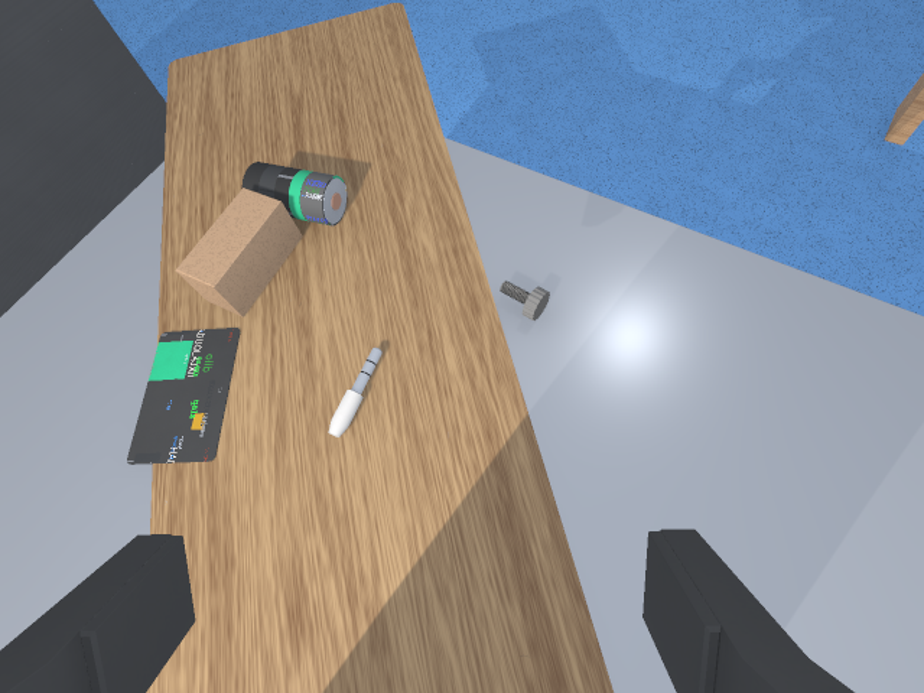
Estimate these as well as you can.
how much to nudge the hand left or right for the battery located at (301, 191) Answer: Left 9.9 cm
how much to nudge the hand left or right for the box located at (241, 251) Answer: Left 12.7 cm
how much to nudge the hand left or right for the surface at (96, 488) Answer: Left 20.2 cm
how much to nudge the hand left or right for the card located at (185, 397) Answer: Left 16.1 cm
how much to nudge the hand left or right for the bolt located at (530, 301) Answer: Right 4.5 cm
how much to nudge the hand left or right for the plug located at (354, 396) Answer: Left 5.4 cm
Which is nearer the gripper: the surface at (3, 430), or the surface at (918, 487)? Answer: The surface at (918, 487)
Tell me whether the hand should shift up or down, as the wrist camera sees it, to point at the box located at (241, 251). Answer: Up
